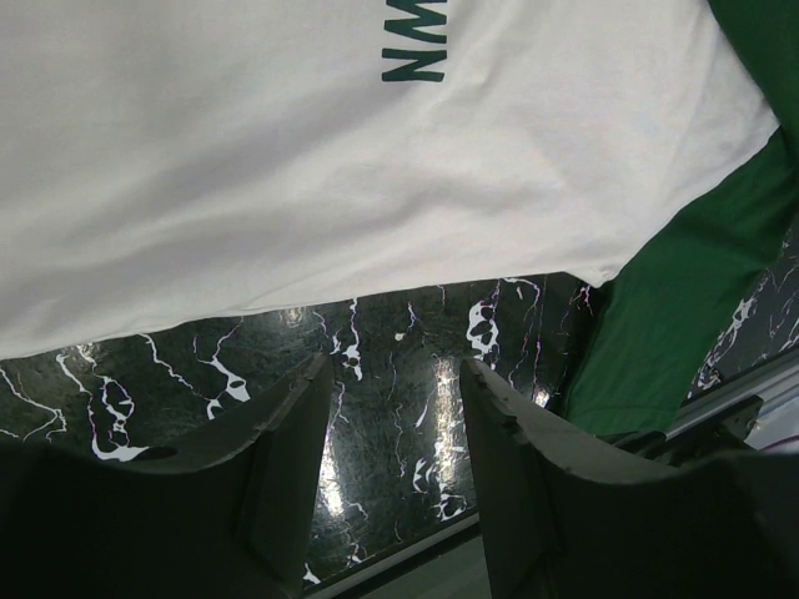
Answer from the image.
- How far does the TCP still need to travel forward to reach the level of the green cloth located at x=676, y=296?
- 193 mm forward.
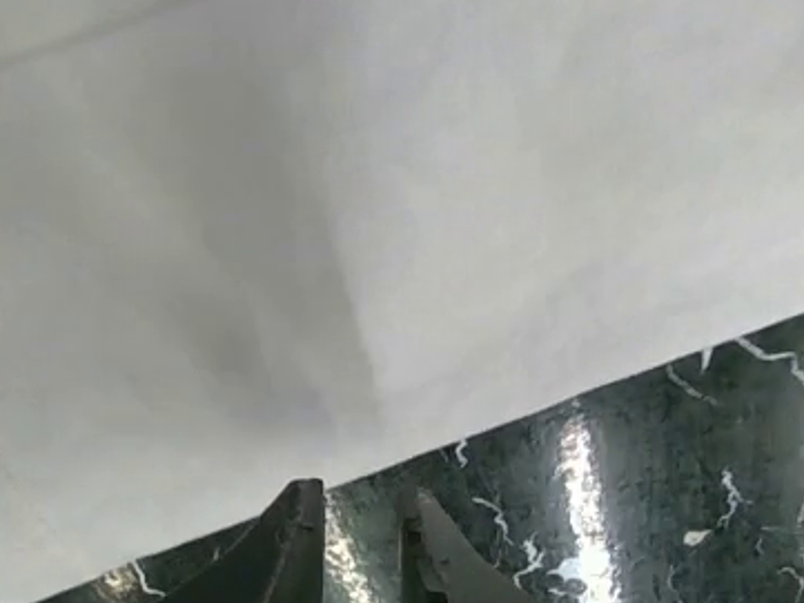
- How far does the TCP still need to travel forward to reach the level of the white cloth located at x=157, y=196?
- 38 mm forward.
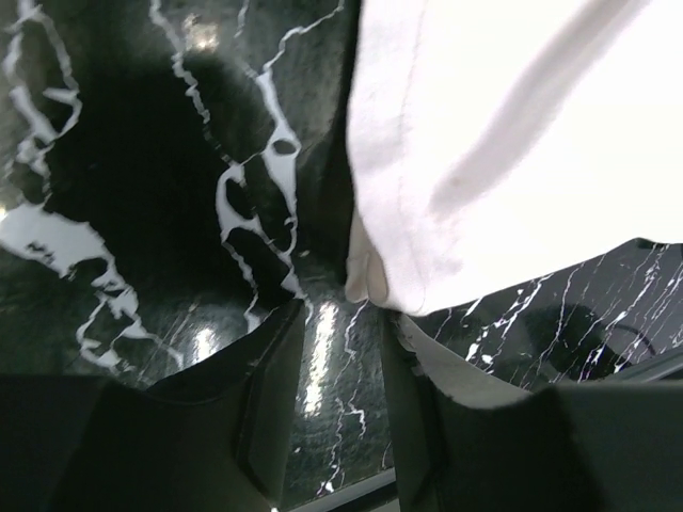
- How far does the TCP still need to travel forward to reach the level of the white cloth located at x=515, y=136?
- 45 mm forward.
